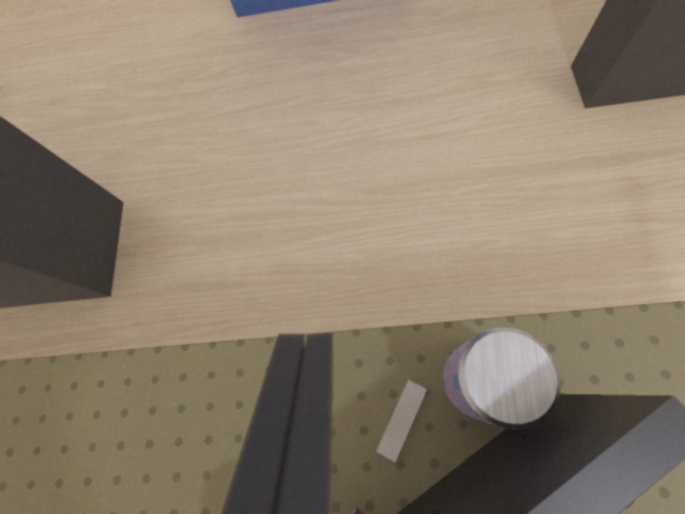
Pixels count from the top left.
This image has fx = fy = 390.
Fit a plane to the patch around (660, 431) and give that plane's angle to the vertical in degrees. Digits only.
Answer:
90
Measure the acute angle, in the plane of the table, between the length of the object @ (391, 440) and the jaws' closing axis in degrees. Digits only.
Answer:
62
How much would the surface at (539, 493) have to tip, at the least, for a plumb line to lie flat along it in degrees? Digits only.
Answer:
0
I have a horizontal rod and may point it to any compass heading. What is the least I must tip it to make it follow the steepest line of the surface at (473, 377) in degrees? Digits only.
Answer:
0
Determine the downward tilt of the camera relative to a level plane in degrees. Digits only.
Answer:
70
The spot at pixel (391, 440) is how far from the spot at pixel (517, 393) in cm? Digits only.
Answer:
15
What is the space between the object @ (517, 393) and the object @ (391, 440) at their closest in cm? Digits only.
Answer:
2
